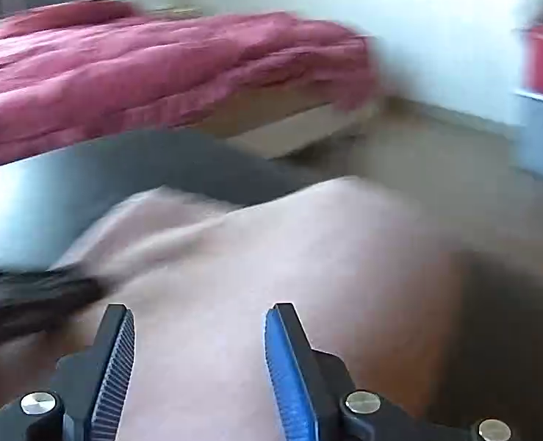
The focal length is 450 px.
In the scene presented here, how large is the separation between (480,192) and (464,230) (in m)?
0.255

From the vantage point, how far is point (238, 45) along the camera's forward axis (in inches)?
42.06

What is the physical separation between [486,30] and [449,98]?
424 millimetres

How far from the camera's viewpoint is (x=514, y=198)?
1.357 metres

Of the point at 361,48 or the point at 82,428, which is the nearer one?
the point at 82,428

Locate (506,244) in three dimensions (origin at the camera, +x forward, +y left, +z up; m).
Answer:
(1.150, -0.669, -0.072)

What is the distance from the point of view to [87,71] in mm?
833

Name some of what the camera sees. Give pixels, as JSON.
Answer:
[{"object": "sweater", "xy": [262, 299]}]

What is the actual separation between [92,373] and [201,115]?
39.32 inches

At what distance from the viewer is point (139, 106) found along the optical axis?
919 mm

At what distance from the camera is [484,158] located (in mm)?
1600

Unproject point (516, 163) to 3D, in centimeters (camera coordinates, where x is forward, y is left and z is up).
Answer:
(159.2, -98.1, 20.9)

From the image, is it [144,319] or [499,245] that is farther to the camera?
[499,245]

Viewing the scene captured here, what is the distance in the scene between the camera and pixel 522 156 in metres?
1.684

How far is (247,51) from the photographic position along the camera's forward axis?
1.091 meters

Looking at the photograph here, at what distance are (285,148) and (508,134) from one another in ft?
3.974

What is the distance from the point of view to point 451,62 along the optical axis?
208.7cm

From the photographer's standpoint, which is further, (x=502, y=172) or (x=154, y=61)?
(x=502, y=172)
